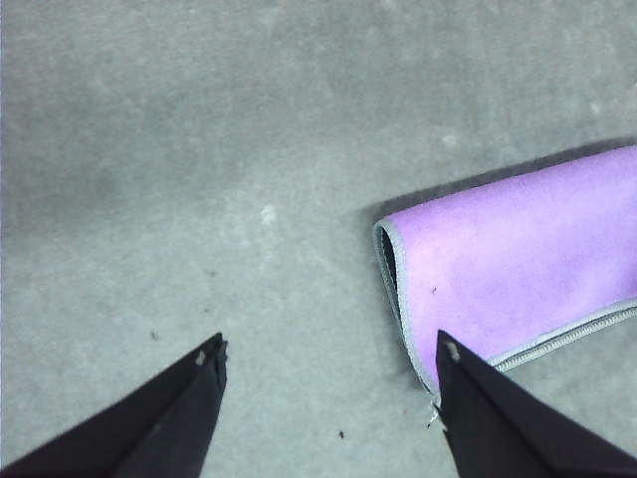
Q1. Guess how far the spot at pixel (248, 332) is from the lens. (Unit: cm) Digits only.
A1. 25

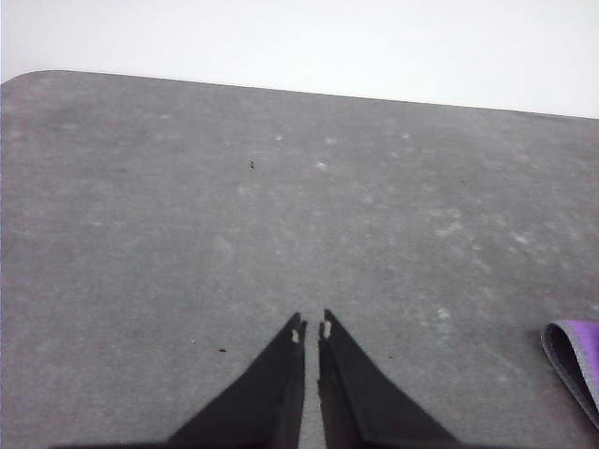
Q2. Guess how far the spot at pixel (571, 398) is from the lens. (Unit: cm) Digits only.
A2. 25

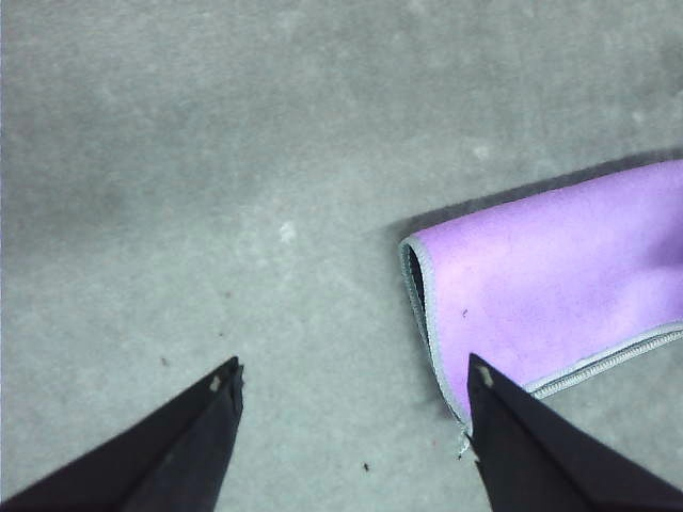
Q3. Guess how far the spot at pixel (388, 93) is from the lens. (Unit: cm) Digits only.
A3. 27

